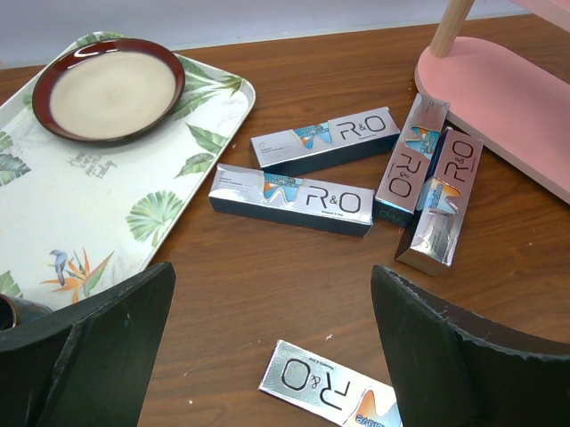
20 cm — is pixel 99,174 closer than that to the camera? Reply YES or NO.
NO
distance from camera to pixel 109,260?
Around 38.8 cm.
How far is it from pixel 99,174 over to pixel 440,197?
About 41.8 cm, straight-line.
Tell me the distance from the camera to pixel 29,240.
The camera is 39.5 cm from pixel 29,240.
distance camera pixel 472,84
50.2 cm, roughly.
